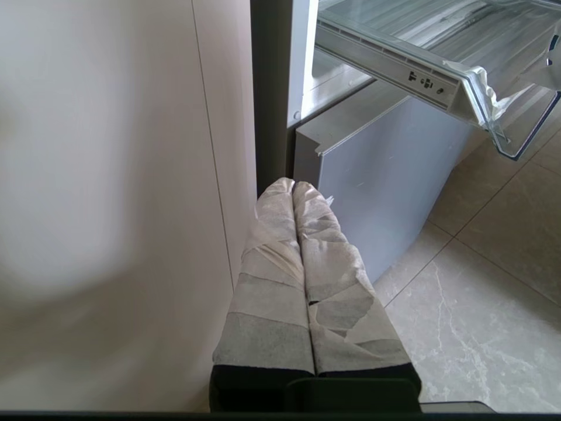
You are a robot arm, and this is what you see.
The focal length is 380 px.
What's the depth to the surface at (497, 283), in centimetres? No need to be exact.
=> 130 centimetres, roughly.
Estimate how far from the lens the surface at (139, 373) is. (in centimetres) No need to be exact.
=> It's 67 centimetres away.
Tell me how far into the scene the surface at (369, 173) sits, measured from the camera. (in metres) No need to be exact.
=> About 0.63 metres.
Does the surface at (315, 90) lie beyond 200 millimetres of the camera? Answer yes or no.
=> yes
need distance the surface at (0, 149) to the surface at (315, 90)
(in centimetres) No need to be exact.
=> Roughly 37 centimetres in a straight line.
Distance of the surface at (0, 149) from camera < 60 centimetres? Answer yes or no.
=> yes
